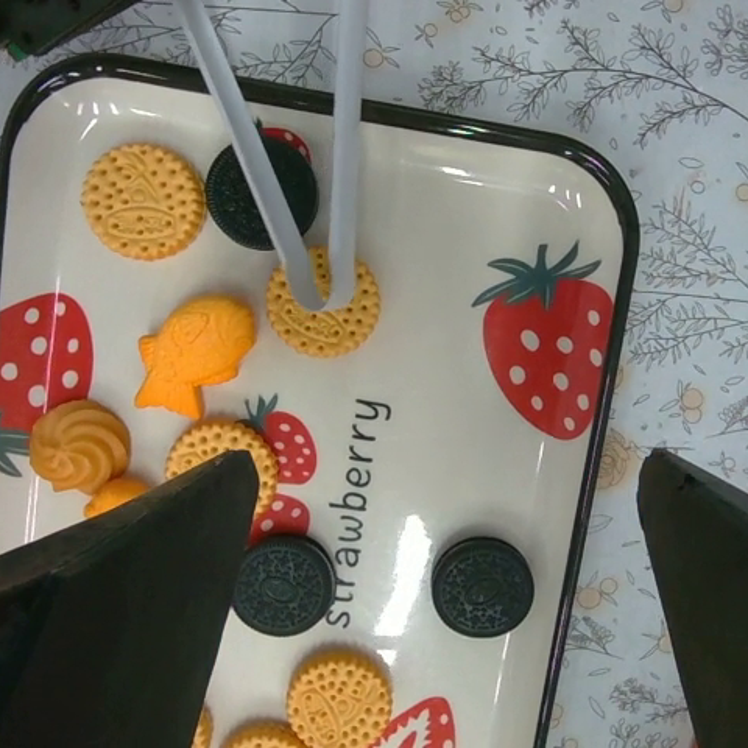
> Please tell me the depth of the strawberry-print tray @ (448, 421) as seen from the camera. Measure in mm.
306 mm
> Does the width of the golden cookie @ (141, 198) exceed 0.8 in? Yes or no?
yes
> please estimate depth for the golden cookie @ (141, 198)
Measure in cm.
27.8 cm
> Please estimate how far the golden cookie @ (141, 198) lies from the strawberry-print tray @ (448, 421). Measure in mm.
161 mm
